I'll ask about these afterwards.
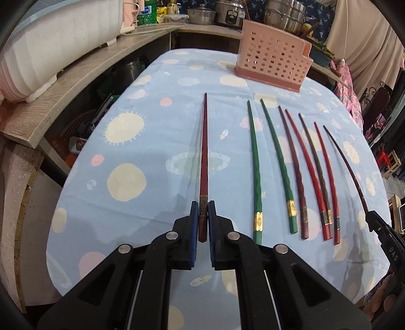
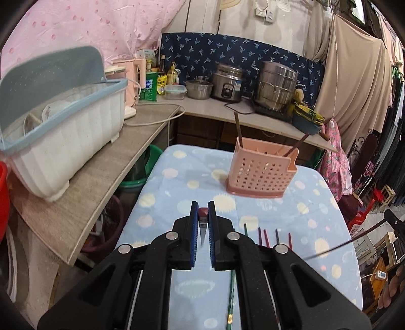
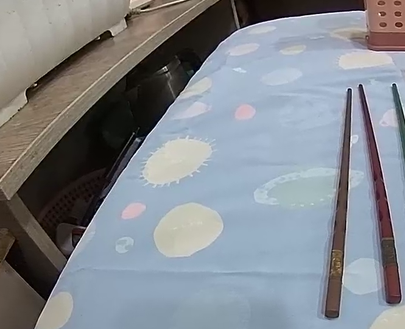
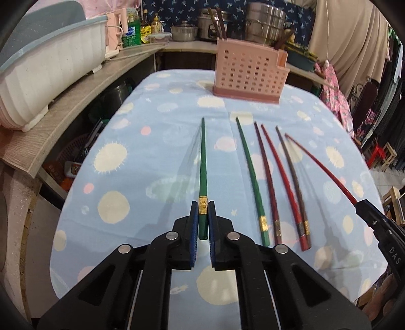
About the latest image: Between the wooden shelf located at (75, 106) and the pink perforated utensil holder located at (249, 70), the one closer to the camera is the wooden shelf.
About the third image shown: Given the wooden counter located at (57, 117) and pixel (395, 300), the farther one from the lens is the wooden counter located at (57, 117).
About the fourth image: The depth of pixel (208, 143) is 25.2 centimeters.
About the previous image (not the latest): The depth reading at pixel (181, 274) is 21.9 centimeters.
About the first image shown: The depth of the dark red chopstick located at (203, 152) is 17.5 centimeters.
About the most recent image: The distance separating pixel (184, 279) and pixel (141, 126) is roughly 25.5 centimeters.
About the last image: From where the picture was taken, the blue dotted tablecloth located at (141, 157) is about 22.6 centimeters away.
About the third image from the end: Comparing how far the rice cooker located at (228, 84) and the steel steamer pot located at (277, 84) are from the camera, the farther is the rice cooker.
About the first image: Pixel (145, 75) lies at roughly 29.4 centimeters from the camera.
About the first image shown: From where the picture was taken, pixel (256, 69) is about 29.9 centimeters away.
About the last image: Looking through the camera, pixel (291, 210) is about 18.6 centimeters away.
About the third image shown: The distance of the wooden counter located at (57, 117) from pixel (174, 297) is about 21.2 centimeters.
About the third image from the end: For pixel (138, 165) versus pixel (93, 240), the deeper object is pixel (138, 165).
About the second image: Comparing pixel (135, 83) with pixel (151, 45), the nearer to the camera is pixel (135, 83).
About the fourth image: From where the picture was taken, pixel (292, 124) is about 31.0 centimeters away.
